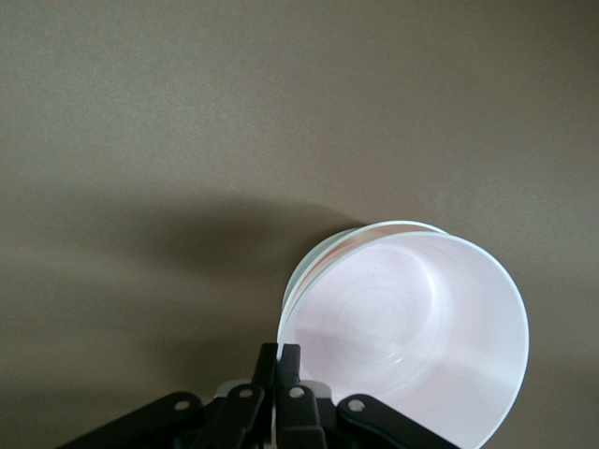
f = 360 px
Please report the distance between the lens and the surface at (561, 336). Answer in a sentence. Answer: From the viewpoint of this photo, the surface at (561, 336) is 28 centimeters away.
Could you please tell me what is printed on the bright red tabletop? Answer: The surface is plain brownish-grey, not red.
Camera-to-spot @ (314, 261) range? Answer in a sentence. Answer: The depth of the spot @ (314, 261) is 19 centimeters.
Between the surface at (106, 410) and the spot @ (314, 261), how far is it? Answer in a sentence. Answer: From the spot @ (314, 261) to the surface at (106, 410) it is 14 centimeters.
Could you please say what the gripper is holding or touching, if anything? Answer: It seems to be gripping the rim of a white cup-like container.
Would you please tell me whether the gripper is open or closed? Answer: Closed, or nearly so.
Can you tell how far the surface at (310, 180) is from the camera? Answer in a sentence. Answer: The surface at (310, 180) sits 21 centimeters from the camera.
